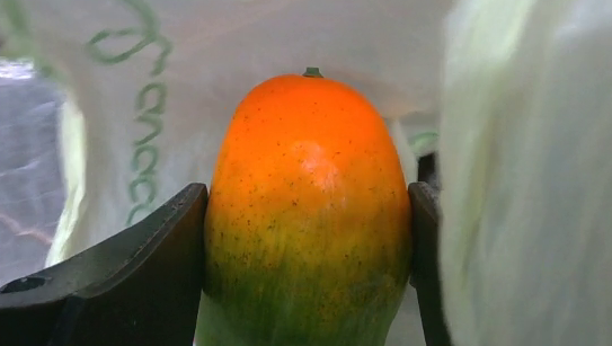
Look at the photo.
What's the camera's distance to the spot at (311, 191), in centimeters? 12.2 cm
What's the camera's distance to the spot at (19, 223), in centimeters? 20.9 cm
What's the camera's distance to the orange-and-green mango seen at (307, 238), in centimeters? 11.8 cm
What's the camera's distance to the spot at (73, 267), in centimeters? 8.6 cm
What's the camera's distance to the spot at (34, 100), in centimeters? 20.9 cm
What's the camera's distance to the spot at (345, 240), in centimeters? 12.0 cm
